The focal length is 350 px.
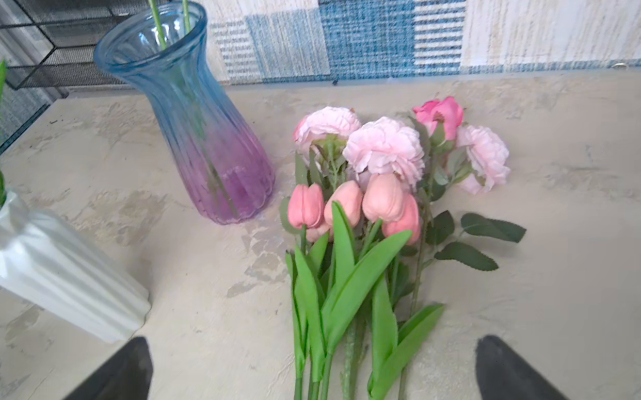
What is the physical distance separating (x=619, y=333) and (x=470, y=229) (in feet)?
0.43

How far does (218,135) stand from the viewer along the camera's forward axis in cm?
35.5

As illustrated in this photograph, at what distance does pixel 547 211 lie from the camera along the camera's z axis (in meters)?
0.37

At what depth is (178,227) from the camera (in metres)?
0.45

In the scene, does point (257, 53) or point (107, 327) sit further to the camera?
point (257, 53)

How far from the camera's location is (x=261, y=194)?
425 millimetres

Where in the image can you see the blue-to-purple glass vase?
(199, 125)

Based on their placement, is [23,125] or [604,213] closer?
[604,213]

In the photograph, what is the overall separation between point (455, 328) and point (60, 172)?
633 millimetres

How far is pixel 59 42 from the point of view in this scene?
652mm

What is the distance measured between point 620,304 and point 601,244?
56 mm

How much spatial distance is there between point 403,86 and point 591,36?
255 mm

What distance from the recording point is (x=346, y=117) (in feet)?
1.28

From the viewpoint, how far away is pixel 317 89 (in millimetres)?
558

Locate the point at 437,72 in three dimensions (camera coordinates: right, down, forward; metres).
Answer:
(0.192, -0.197, 0.557)

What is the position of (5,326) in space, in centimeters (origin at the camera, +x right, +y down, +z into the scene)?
(-37.3, 13.7, 42.0)

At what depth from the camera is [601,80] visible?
1.533 ft

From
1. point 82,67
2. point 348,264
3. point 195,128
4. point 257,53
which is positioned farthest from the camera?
point 82,67
